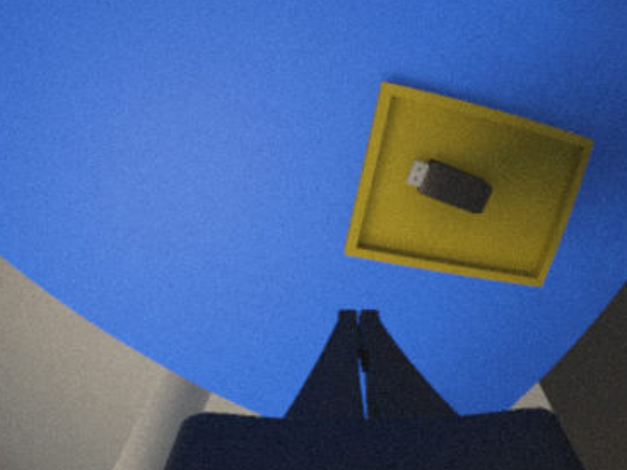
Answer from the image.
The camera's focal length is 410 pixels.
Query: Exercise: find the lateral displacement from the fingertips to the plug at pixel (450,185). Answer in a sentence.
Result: The TCP must translate sideways to align with the plug at pixel (450,185), by 6 cm right.
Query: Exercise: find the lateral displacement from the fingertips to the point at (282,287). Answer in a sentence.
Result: The TCP must translate sideways to align with the point at (282,287), by 4 cm left.
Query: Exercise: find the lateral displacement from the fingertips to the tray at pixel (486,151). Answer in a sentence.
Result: The TCP must translate sideways to align with the tray at pixel (486,151), by 8 cm right.
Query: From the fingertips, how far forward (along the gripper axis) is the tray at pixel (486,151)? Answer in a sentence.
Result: In the gripper's forward direction, the gap from the tips to the tray at pixel (486,151) measures 9 cm.
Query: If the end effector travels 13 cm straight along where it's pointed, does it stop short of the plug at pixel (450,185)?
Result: No
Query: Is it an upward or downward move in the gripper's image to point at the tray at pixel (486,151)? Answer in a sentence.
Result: For pointing at the tray at pixel (486,151), the required shift in the wrist image is up.
